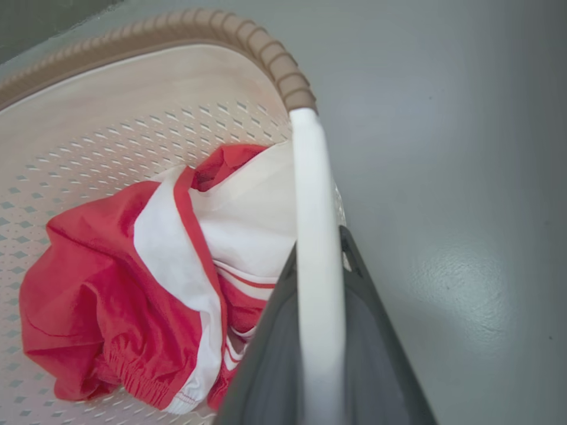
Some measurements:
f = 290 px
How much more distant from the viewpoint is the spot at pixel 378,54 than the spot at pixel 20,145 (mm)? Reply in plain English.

Depth-wise, the spot at pixel 378,54 exceeds the spot at pixel 20,145 by 33 millimeters.

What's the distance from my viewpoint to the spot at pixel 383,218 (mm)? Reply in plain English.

Looking through the camera, the spot at pixel 383,218 is about 202 millimeters away.

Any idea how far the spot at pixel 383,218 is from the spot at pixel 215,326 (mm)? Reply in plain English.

From the spot at pixel 383,218 to the spot at pixel 215,326 it is 133 millimeters.

